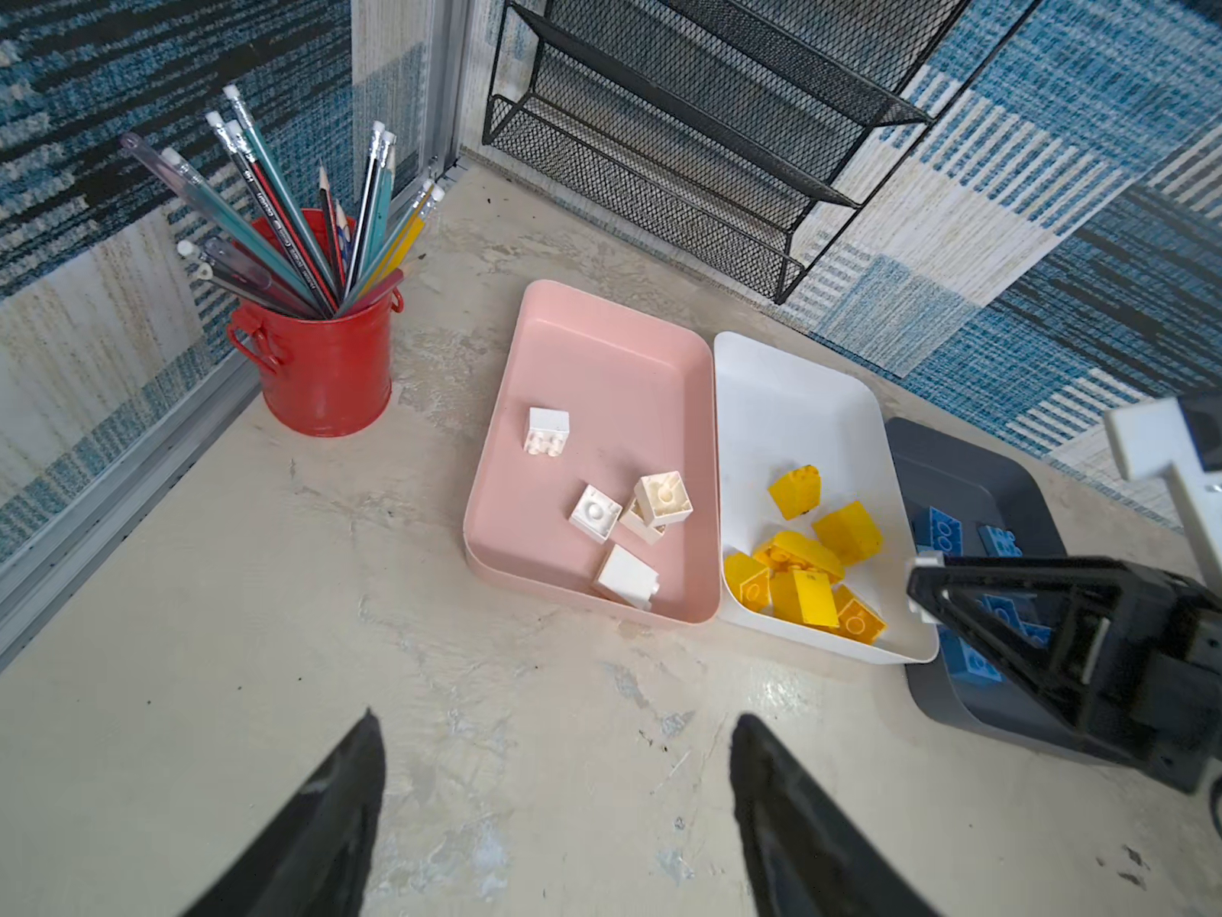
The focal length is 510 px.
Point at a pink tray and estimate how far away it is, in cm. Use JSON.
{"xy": [608, 364], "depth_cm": 49.5}
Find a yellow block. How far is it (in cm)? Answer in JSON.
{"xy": [847, 529], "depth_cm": 43.3}
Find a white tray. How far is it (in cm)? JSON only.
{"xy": [796, 415], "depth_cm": 53.6}
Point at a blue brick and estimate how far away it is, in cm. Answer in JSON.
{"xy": [939, 529], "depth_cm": 47.2}
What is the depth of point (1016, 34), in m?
0.418
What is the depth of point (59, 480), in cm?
33.4
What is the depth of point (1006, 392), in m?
0.620
